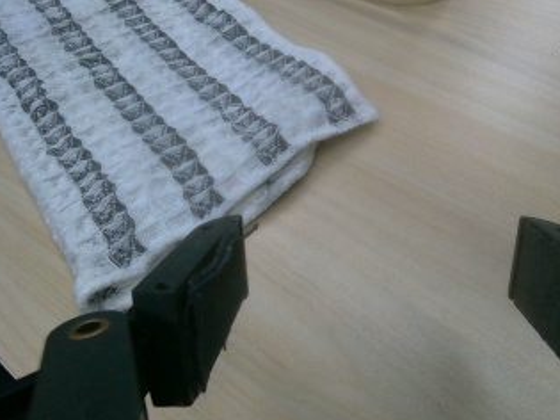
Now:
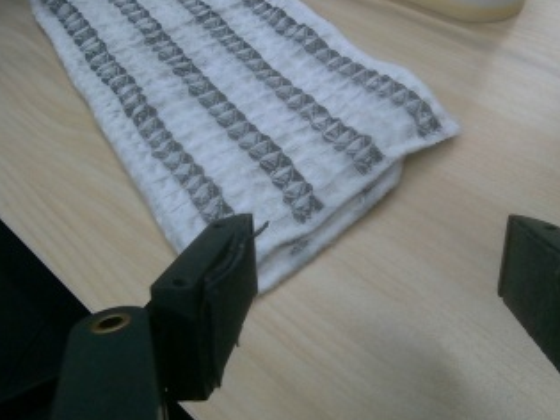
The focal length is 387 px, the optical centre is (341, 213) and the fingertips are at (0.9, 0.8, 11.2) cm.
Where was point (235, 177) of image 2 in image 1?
[133, 172]
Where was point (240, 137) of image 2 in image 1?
[146, 131]
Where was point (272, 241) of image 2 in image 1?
[166, 239]
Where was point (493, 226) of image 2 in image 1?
[405, 215]
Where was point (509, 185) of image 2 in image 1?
[426, 172]
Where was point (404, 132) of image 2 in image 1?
[313, 119]
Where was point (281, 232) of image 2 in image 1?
[177, 229]
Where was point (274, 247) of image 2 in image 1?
[168, 245]
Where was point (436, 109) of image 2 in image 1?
[351, 94]
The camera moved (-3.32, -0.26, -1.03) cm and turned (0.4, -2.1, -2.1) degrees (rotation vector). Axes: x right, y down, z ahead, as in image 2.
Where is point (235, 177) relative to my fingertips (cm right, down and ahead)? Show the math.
Match in image 1: (133, 172)
Lens distortion: small
With the camera's turn undone = (133, 172) rotated by (-0.4, 2.1, 2.1) degrees = (153, 168)
Parallax in x = 153 - 235 = -82 px
Pixels from centre = 153 - 341 = -188 px
Depth = (focal length * move right - pixels from centre * move ahead) / parallax = (387 * (-3.32) - (-188) * (-1.03)) / (-82) = (-1284.84 - 193.64) / (-82) = -1478.48 / (-82) = 18.0 cm
Right of the camera = (x - centre x) * depth / focal length = (235 - 341) * 18.0 / 387 = -4.9 cm
Down from the camera = (y - centre y) * depth / focal length = (177 - 213) * 18.0 / 387 = -1.7 cm
From the fingertips = (right, down, depth) - fingertips = (-4.9, -1.7, 18.0) - (0.9, 0.8, 11.2) = (-5.8, -2.5, 6.8) cm
Is that point where the fingertips would close? no
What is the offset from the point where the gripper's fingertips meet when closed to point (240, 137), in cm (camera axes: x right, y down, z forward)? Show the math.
Match in image 1: (146, 131)
Lens distortion: small
With the camera's turn undone = (146, 131) rotated by (-0.4, 2.1, 2.1) degrees = (167, 129)
Parallax in x = 167 - 240 = -73 px
Pixels from centre = 167 - 341 = -174 px
Depth = (focal length * move right - pixels from centre * move ahead) / parallax = (387 * (-3.32) - (-174) * (-1.03)) / (-73) = (-1284.84 - 179.22) / (-73) = -1464.06 / (-73) = 20.1 cm
Right of the camera = (x - centre x) * depth / focal length = (240 - 341) * 20.1 / 387 = -5.2 cm
Down from the camera = (y - centre y) * depth / focal length = (137 - 213) * 20.1 / 387 = -3.9 cm
From the fingertips = (right, down, depth) - fingertips = (-5.2, -3.9, 20.1) - (0.9, 0.8, 11.2) = (-6.1, -4.7, 8.9) cm
Is that point where the fingertips would close? no
